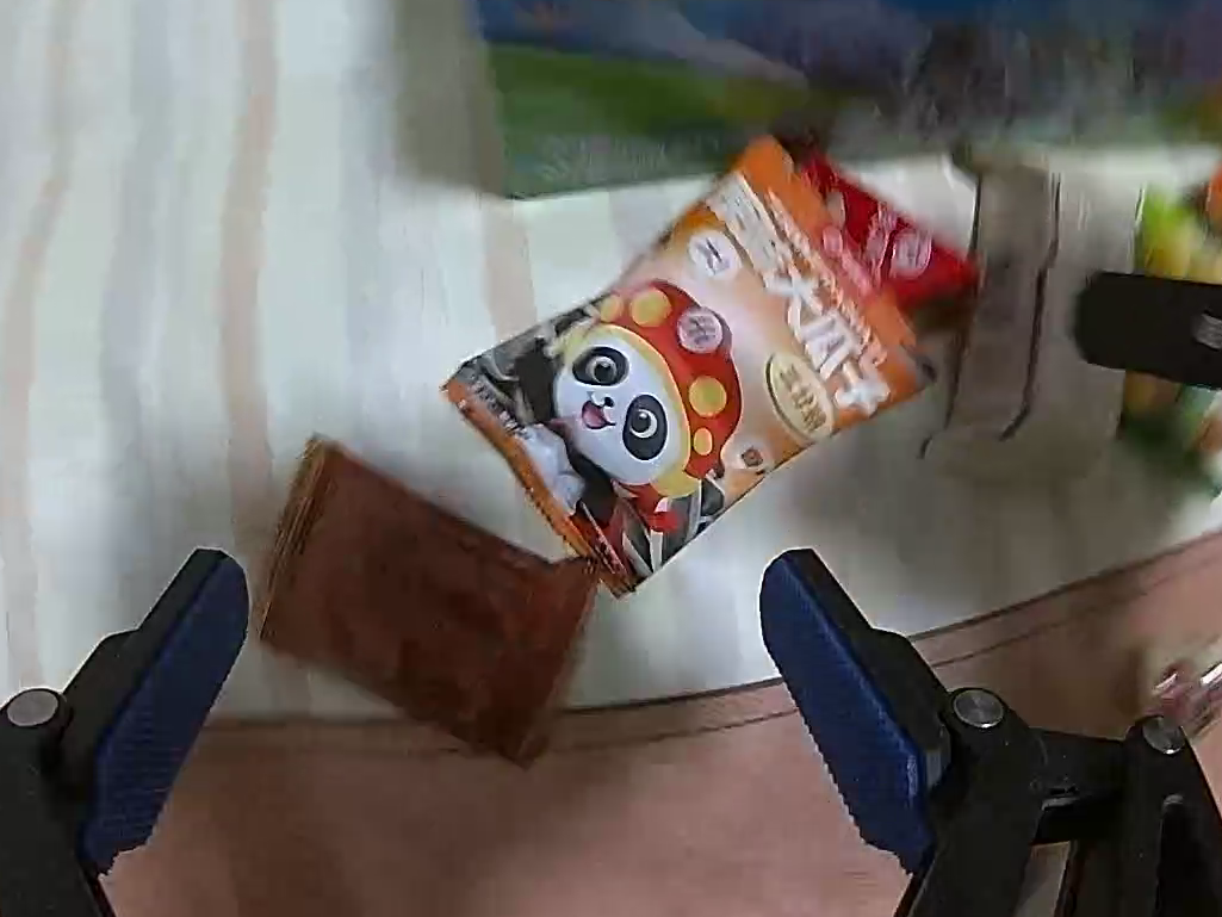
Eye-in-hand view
How wide is the orange panda packet at <750, 336>, for grasping purposes? Answer in a sentence.
=> My estimate is 0.066 m.
Not the pixel distance, the real one: how far is the cardboard box at <645, 41> from the brown packet at <392, 595>? Answer in a sentence.
=> It's about 0.147 m.
Which one is closer to the lens, the pale striped cloth at <168, 212> or the cardboard box at <645, 41>, in this image? Answer in a sentence.
=> Pretty sure it's the cardboard box.
Need depth of the brown packet at <392, 595> from the camera. Tell me briefly.
=> 0.187 m from the camera.
